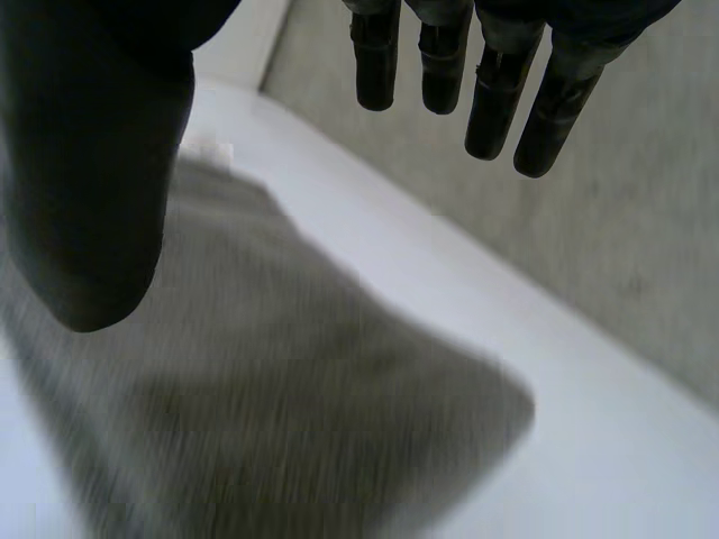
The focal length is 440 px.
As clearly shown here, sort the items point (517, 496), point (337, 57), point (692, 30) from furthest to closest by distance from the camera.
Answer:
point (337, 57) → point (692, 30) → point (517, 496)

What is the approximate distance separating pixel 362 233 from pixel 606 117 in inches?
13.78

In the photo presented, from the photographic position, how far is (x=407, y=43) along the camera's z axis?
2.362 ft

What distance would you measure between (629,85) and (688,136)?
0.300ft

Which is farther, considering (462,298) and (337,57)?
(337,57)

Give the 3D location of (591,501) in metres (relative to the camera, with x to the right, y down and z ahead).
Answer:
(0.147, 0.147, 0.272)

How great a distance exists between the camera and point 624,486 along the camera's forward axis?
0.302 m

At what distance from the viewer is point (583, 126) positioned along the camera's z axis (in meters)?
0.573

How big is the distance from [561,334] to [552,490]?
272 millimetres

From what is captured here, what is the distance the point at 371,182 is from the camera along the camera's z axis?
2.314ft

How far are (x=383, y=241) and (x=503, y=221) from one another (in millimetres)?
236

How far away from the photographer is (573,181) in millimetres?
586

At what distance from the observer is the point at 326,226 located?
18.54 inches

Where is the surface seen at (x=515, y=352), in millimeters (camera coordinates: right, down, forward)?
(147, 80, 408)

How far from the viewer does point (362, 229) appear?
50.9 cm

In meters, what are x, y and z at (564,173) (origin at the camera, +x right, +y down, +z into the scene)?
(0.281, -0.124, 0.592)

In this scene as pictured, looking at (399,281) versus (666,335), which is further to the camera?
(666,335)

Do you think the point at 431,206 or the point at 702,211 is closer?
the point at 702,211

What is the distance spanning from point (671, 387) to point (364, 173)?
0.512 metres

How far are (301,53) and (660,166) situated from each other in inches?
25.53

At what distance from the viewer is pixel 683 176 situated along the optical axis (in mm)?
514

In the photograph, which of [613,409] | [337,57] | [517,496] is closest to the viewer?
[517,496]

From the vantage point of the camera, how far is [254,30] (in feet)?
2.795
